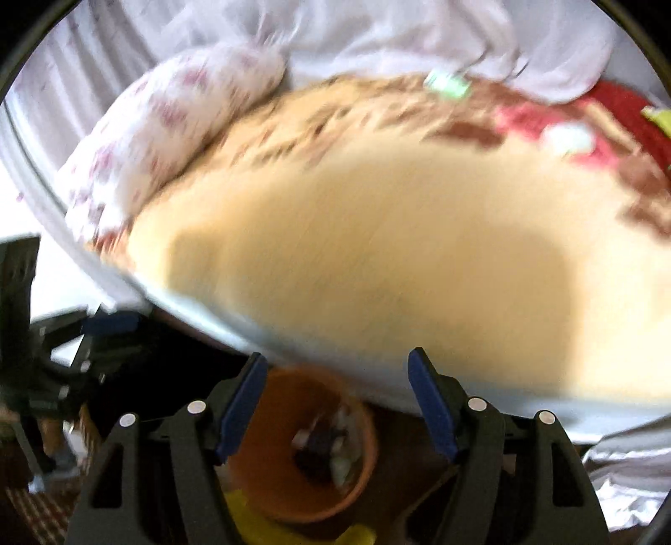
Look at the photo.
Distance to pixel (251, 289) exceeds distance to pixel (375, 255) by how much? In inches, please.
1.6 inches
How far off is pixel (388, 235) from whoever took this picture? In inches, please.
5.5 inches
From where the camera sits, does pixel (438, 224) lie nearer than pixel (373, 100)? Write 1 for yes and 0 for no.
1
